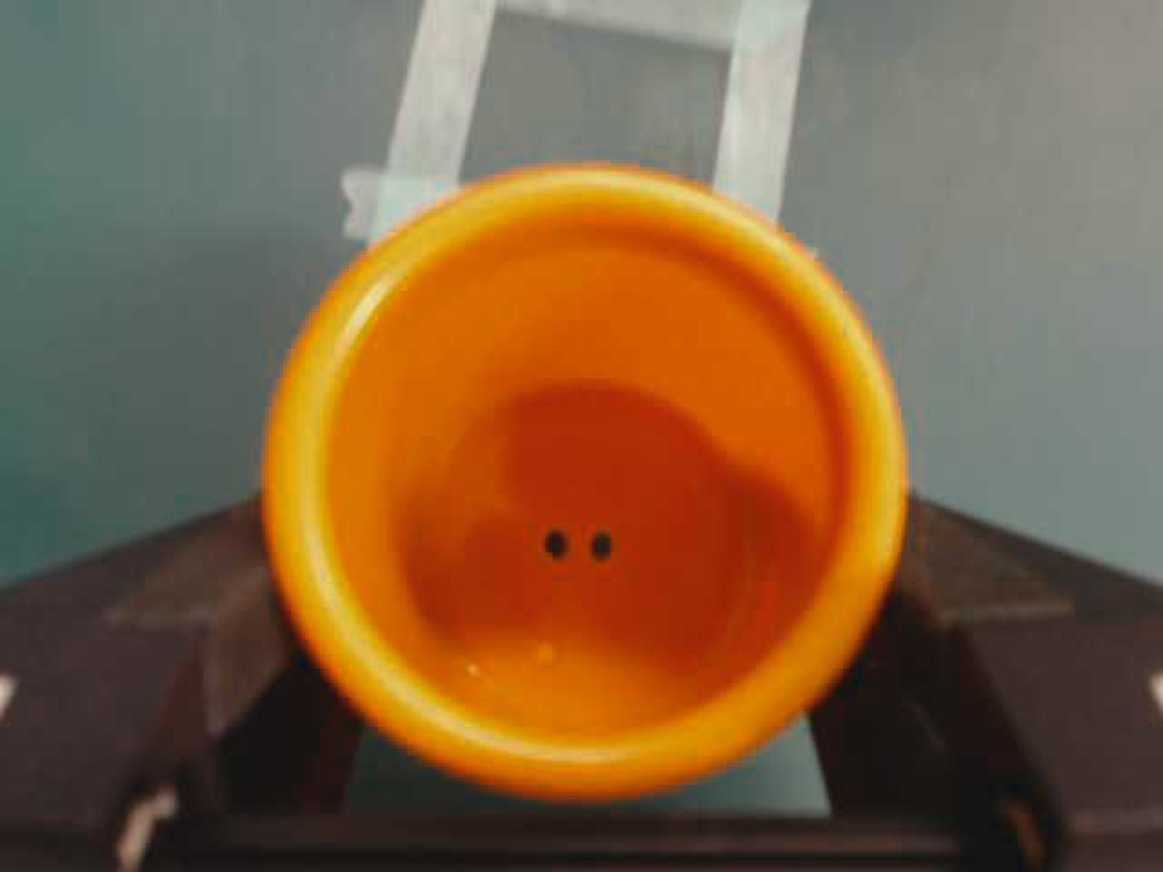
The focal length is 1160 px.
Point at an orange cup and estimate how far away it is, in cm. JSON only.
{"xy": [587, 480], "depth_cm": 15.4}
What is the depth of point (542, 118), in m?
0.194
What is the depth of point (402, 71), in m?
0.195
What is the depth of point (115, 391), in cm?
17.9
